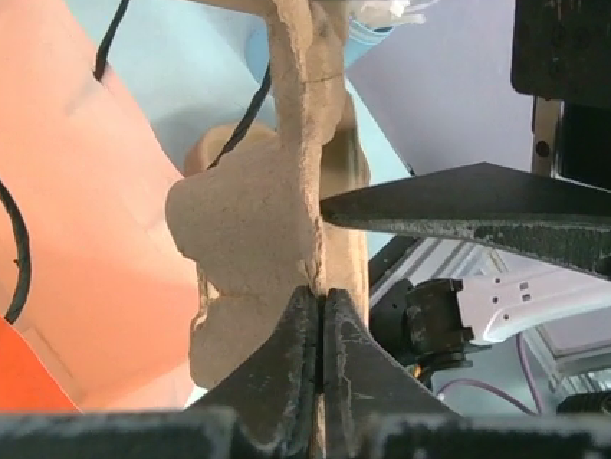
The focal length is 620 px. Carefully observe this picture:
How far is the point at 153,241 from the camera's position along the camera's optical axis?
1.092 ft

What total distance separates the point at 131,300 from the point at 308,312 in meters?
0.264

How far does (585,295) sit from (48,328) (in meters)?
0.426

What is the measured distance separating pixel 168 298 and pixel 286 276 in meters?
0.209

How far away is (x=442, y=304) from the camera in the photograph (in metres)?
0.601

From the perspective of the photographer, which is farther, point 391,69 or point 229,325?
point 391,69

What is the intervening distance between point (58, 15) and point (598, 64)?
0.244 metres

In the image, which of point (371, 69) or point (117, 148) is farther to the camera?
point (371, 69)

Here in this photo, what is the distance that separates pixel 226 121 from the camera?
69.4cm

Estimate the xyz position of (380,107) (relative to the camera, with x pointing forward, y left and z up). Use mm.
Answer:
(937, -115, 186)

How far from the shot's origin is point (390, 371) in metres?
0.091

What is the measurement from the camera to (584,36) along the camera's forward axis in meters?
0.179

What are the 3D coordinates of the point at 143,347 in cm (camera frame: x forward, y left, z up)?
(37.7, 9.8, -7.1)

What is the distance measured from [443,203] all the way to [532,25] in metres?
0.071

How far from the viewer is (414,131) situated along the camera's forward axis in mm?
924

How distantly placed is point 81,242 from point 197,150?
8.52 inches

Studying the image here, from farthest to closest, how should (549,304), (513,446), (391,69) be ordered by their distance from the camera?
(391,69), (549,304), (513,446)

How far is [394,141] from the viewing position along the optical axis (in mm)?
950

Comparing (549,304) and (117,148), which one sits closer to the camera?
(117,148)

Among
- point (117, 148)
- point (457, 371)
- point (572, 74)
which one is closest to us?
point (572, 74)

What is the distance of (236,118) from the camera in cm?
70.3

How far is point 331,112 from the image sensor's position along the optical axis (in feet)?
0.513

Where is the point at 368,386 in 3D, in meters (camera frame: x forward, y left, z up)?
(0.086, -0.009, -0.022)
